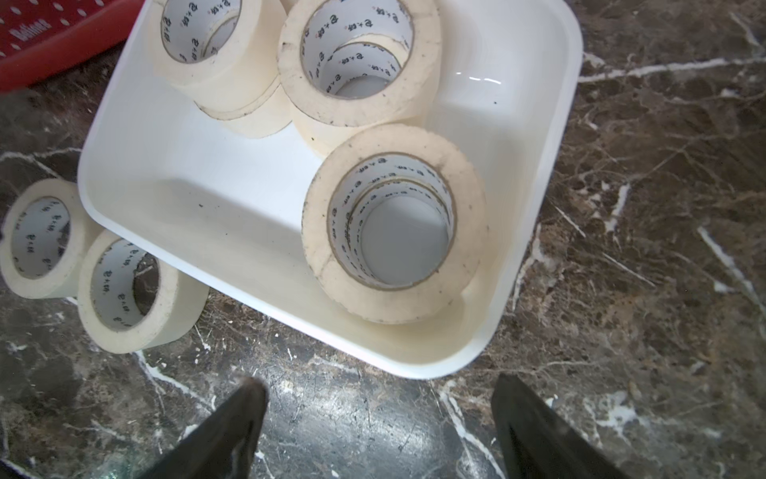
Prompt: Which side of the tape, left or right from the camera's view, can a gripper come in from sideways with no risk of bumping the roll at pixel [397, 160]?
Response: left

Prompt: Measuring in pixels up from the bottom edge of the photo, is the roll at a lesser height than the tape?
Response: no

Prompt: Scanning this image left to right, as in English, would you reach the tape after or before the centre?
Response: before

